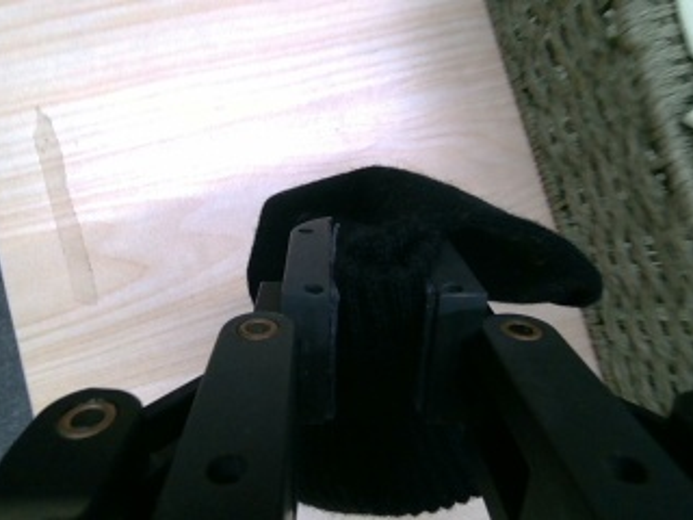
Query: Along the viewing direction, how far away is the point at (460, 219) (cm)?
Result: 11.2 cm.
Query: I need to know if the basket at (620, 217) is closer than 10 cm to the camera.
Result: No.
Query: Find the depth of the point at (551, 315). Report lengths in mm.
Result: 213 mm.
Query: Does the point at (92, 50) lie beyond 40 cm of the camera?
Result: No.
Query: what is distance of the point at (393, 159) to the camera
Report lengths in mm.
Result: 214 mm.
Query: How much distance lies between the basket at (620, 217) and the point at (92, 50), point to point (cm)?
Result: 23.3 cm.
